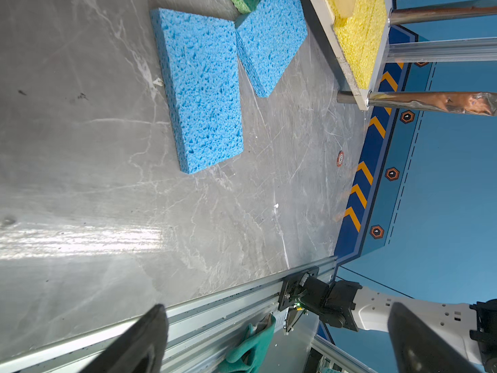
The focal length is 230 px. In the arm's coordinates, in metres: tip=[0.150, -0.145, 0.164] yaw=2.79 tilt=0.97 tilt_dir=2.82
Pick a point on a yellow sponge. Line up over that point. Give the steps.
Yellow sponge: at (360, 29)
Where the gripper would land: (106, 205)
Offset right in the picture ≈ 0.305 m
Offset up in the picture ≈ 0.136 m
Picture right, in the arm's axes = (cos(yaw), sin(yaw)) = (cos(2.79), sin(2.79)) = (-0.939, 0.344)
Picture up, in the arm's axes = (-sin(yaw), cos(yaw)) = (-0.344, -0.939)
Move = offset right * picture right + offset up * picture up = 0.305 * (-0.939, 0.344) + 0.136 * (-0.344, -0.939) = (-0.333, -0.023) m
Target = tip + move = (0.150, -0.145) + (-0.333, -0.023) = (-0.183, -0.168) m
Distance to move = sqrt((-0.333)^2 + (-0.023)^2) = 0.334 m
Lined up before the move (within 0.02 m)? 0.334 >= 0.02, so no
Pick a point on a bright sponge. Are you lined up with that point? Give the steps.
Bright sponge: at (195, 41)
Where the gripper would land: (106, 205)
Offset right in the picture ≈ 0.090 m
Offset up in the picture ≈ 0.108 m
Picture right, in the arm's axes = (cos(yaw), sin(yaw)) = (cos(2.79), sin(2.79)) = (-0.939, 0.344)
Picture up, in the arm's axes = (-sin(yaw), cos(yaw)) = (-0.344, -0.939)
Move = offset right * picture right + offset up * picture up = 0.090 * (-0.939, 0.344) + 0.108 * (-0.344, -0.939) = (-0.122, -0.070) m
Target = tip + move = (0.150, -0.145) + (-0.122, -0.070) = (0.028, -0.215) m
Distance to move = sqrt((-0.122)^2 + (-0.070)^2) = 0.141 m
Lined up (within 0.02 m)? 0.141 >= 0.02, so no
